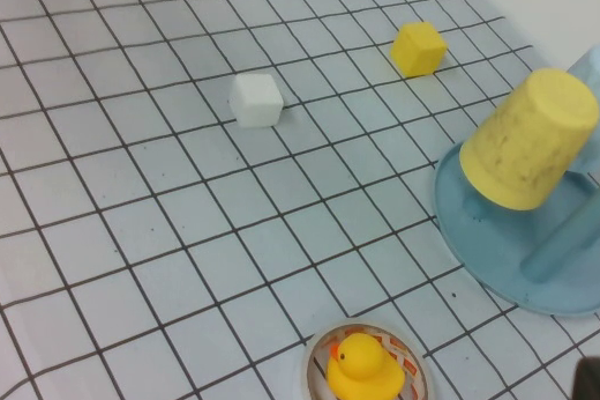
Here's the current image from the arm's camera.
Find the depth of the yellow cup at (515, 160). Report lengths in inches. The yellow cup at (515, 160) sits about 19.1 inches away.
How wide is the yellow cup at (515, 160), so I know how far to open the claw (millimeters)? Approximately 64 millimeters.
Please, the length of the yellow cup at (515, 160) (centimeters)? 10.2 centimeters.
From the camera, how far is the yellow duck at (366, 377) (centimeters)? 43.0 centimeters, roughly.
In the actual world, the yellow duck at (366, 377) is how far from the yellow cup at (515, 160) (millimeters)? Just about 183 millimeters.
